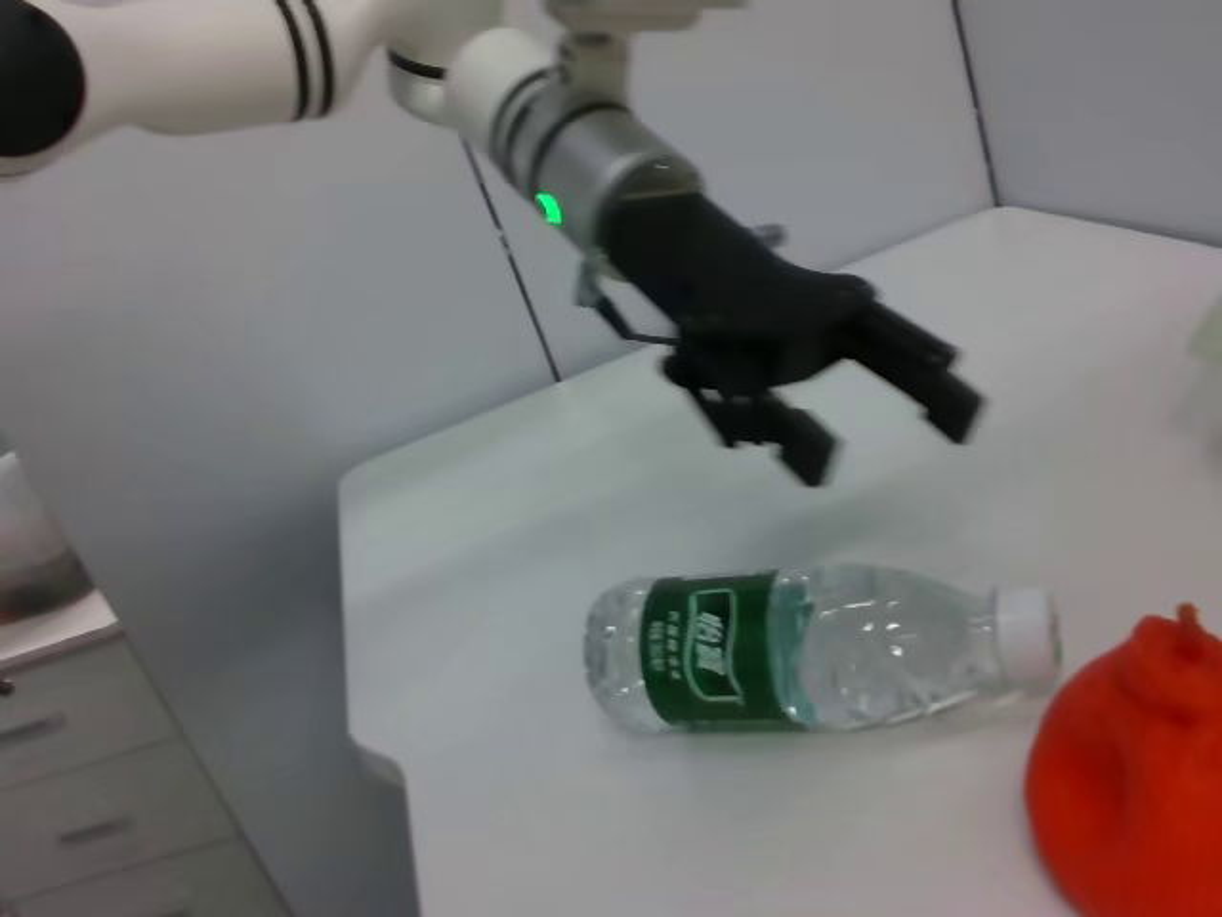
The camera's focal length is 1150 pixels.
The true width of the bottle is six centimetres.
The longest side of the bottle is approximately eighteen centimetres.
